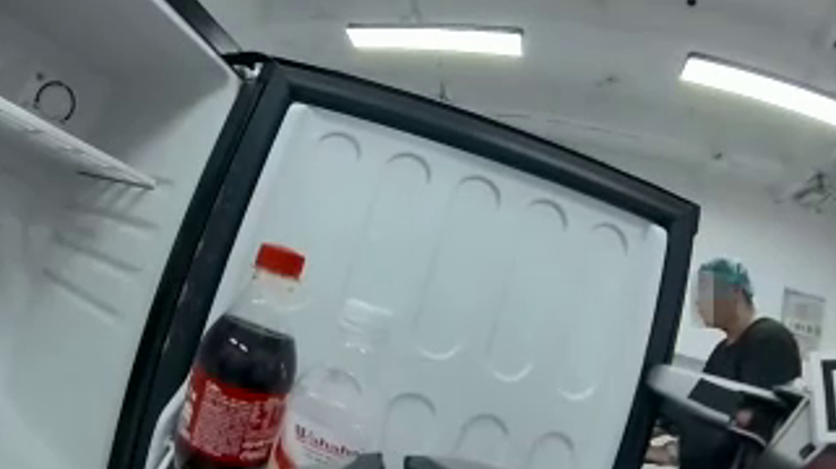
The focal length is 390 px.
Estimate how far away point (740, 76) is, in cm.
172.2
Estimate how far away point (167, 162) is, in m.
0.326
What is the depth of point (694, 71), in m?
1.868
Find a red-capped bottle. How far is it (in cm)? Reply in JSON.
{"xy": [246, 358], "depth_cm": 21.2}
